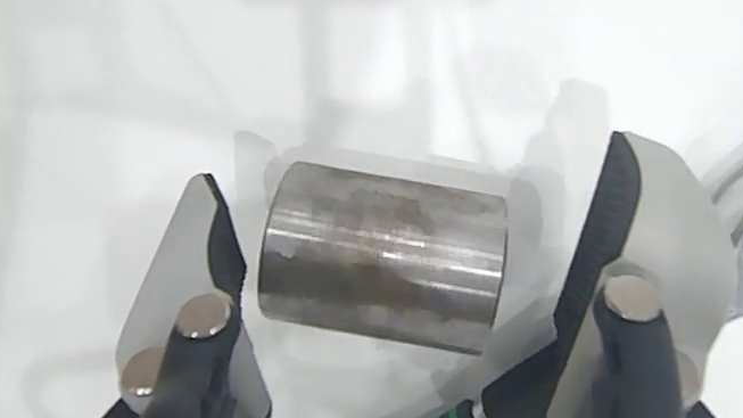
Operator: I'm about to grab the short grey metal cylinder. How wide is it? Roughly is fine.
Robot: roughly 34 millimeters
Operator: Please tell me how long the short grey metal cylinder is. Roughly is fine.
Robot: roughly 51 millimeters
